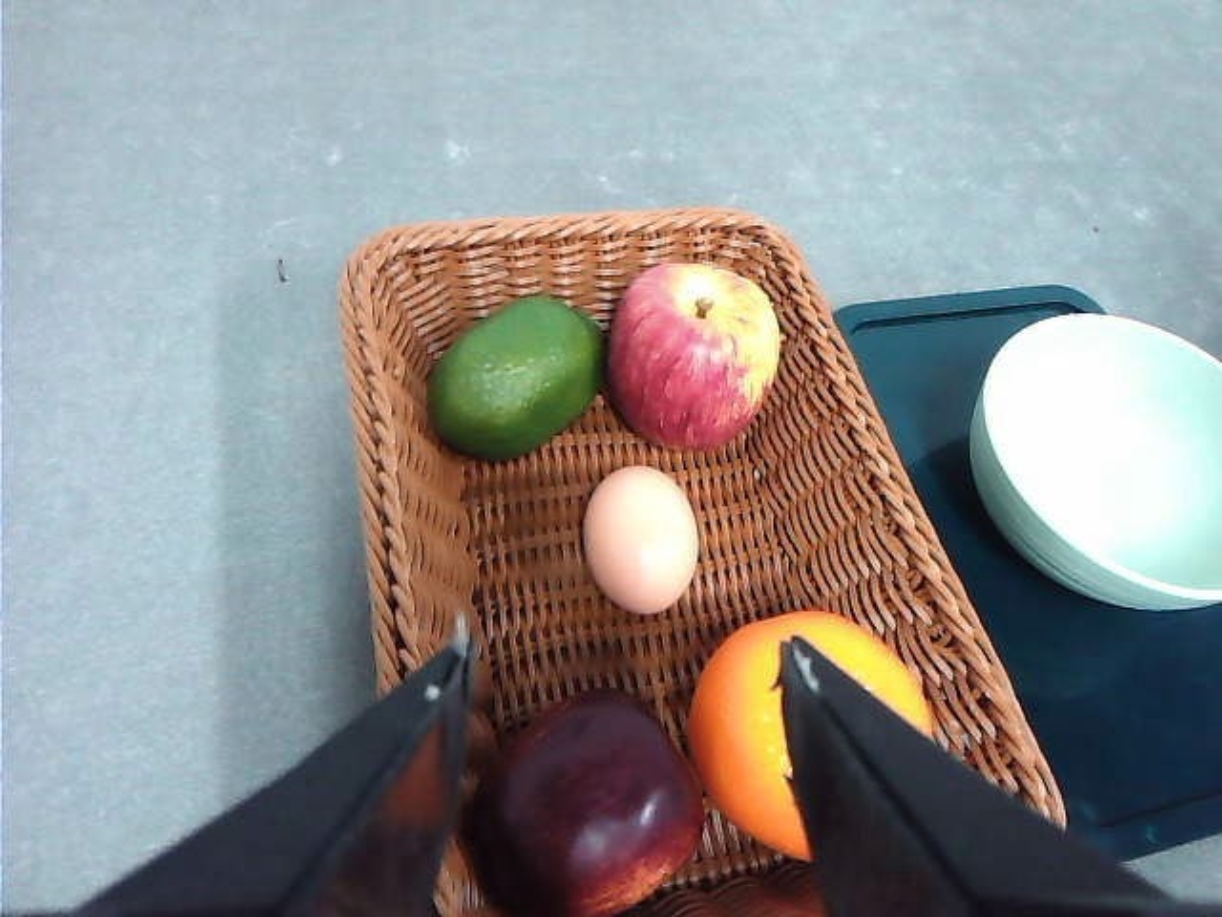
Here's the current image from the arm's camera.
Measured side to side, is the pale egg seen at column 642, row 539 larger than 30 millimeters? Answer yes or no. yes
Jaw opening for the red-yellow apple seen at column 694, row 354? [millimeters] 67 millimeters
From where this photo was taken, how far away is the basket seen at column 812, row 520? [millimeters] 355 millimeters
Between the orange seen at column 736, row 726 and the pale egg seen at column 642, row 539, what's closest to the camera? the orange
